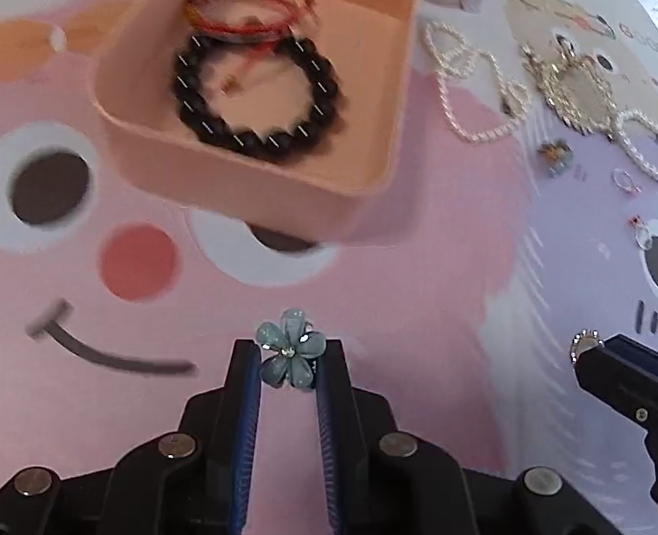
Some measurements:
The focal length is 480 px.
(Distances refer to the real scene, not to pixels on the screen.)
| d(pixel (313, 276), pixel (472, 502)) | 14.3 cm |
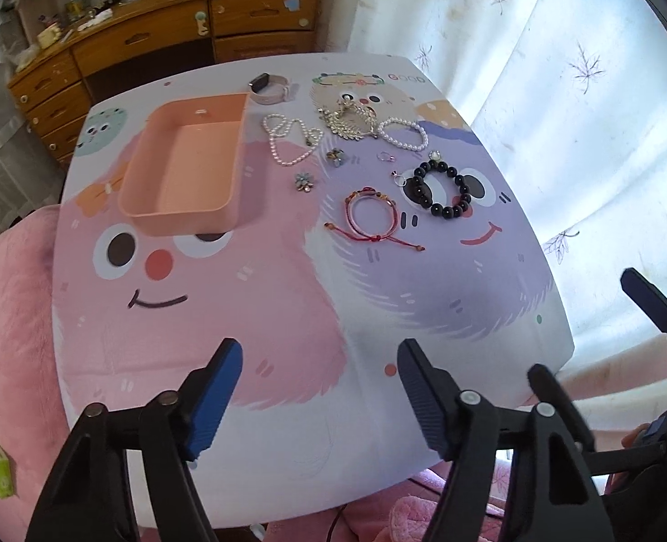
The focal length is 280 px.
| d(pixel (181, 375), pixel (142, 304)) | 8.3 cm |
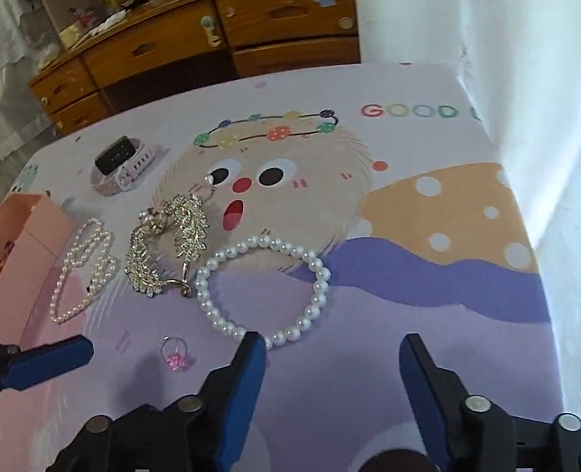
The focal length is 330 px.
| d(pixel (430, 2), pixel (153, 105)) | 35.3 cm |
